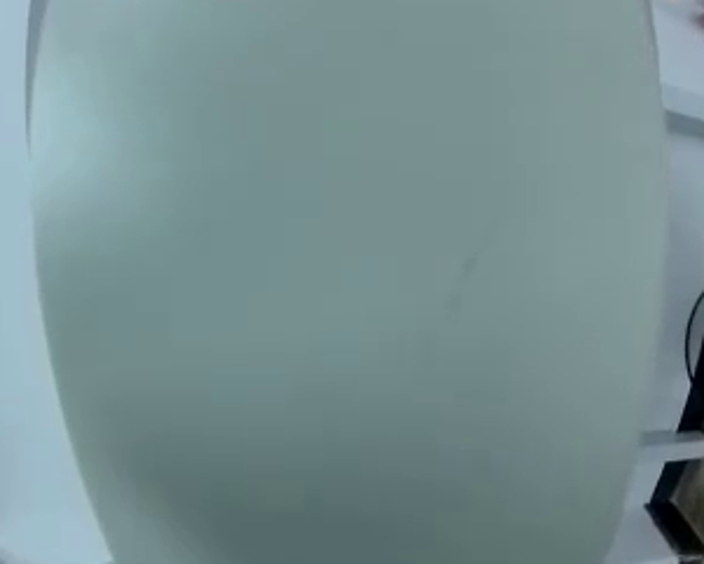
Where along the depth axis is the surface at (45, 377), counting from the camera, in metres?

0.687

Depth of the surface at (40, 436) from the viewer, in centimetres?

73.5

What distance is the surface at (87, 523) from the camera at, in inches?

29.6

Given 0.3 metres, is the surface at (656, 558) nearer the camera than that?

No.

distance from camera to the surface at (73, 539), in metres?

0.690

